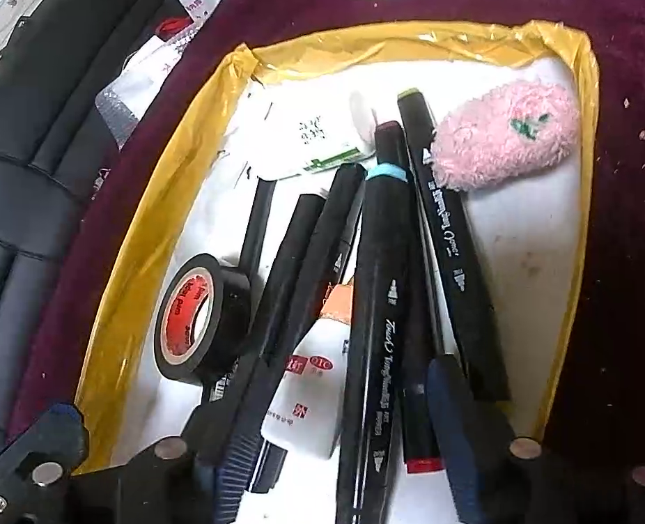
Is the white packet seen at column 305, row 137 further away from the camera than the orange cap seen at column 339, row 303? Write 1 for yes and 0 for no.
1
Next: point column 76, row 362 or point column 228, row 458, which is closer to the camera?
point column 228, row 458
If you measured from the camera, would point column 222, row 191 or point column 171, row 336 be closer?
point column 171, row 336
what depth is point column 234, row 185 at
Report lengths in centimeters.
23.1
Looking at this photo, what's the depth of point column 435, row 309, in centimeters?
14.3
Kindly provide the distance between the orange cap seen at column 339, row 303 and the white packet seen at column 305, row 137. Report lengths in centimeters.
8.3
